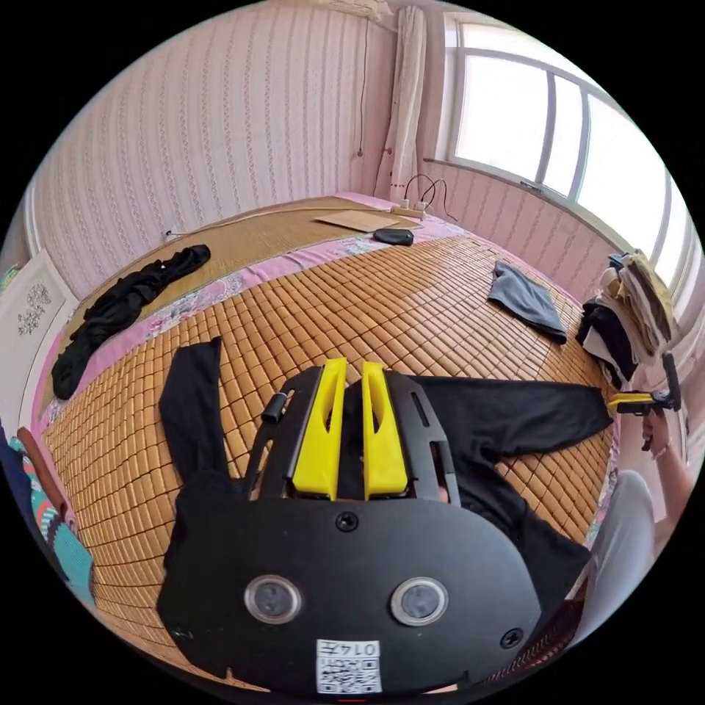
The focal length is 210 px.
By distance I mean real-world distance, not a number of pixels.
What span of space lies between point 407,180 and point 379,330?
1.825 m

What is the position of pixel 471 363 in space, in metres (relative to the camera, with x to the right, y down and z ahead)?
(0.221, 0.006, 0.358)

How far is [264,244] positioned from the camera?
683 mm

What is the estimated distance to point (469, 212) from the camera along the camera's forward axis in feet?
4.139

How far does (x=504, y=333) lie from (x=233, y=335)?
0.612 m

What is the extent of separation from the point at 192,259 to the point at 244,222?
52.2 cm

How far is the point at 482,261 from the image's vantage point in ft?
2.209

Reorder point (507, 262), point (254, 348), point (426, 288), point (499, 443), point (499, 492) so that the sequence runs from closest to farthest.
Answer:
point (499, 492), point (499, 443), point (254, 348), point (426, 288), point (507, 262)

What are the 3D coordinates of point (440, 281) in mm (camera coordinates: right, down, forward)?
(239, -221, 532)

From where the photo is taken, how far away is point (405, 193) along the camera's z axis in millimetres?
1436

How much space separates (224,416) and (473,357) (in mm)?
454

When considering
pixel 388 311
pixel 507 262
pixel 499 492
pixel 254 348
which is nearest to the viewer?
pixel 499 492

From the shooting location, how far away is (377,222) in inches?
33.46

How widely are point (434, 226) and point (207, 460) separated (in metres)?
1.244

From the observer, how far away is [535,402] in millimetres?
295

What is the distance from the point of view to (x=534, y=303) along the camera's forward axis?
0.486 meters

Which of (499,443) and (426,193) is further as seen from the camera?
(426,193)

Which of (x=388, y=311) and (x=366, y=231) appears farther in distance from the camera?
(x=366, y=231)

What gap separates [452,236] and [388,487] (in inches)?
43.40

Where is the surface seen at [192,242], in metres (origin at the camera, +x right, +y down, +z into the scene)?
(-0.891, -0.641, 0.810)

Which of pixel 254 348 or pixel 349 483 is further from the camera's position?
pixel 254 348

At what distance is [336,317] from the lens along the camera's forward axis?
0.416 metres

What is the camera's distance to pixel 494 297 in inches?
18.87
